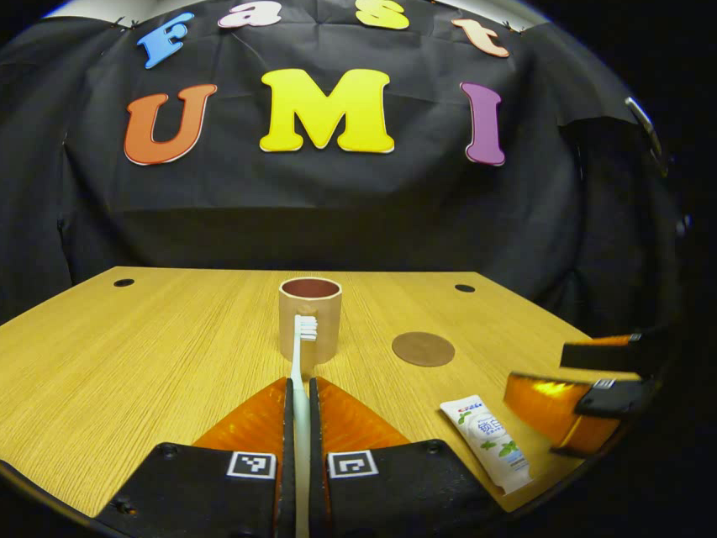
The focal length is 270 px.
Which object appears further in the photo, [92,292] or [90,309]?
[92,292]

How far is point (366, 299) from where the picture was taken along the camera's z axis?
51.2 cm

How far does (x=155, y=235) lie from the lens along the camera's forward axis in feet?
1.82

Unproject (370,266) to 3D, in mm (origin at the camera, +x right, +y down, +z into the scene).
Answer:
(32, -9, 705)

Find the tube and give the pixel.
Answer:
(487,442)

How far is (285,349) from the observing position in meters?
0.30

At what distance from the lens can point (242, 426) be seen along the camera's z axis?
74 mm

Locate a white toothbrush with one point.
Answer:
[302,434]

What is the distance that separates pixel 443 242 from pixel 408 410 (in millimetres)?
570

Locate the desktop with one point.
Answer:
[103, 366]

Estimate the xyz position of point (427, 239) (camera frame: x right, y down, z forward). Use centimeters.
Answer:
(18.8, -9.0, 70.5)

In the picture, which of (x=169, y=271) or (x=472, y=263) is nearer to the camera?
(x=169, y=271)

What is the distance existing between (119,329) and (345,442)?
40.1 centimetres

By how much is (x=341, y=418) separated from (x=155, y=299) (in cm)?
48.1

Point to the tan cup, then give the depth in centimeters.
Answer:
(329, 331), 29.4 centimeters

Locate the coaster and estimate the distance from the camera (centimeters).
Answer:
[423,349], 34.8 centimeters

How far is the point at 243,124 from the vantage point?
1.754 ft

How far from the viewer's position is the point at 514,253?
73.6 cm

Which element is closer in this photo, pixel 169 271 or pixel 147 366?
pixel 147 366

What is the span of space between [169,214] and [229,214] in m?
0.17

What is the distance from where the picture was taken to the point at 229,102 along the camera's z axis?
20.14 inches

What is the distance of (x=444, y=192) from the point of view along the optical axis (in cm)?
66.3
